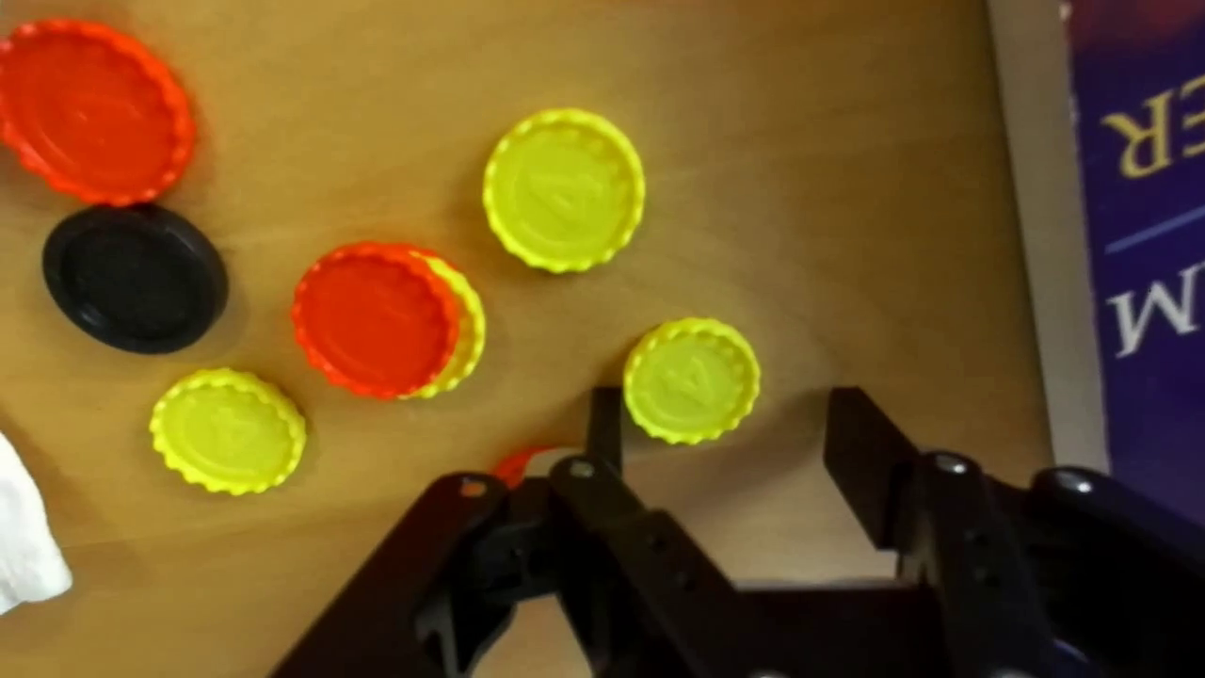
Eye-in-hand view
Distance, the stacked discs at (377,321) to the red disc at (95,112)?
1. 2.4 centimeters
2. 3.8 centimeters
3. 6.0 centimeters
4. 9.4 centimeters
3
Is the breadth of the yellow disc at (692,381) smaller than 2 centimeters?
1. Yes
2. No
2
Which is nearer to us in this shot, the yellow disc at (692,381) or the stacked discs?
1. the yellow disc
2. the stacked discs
2
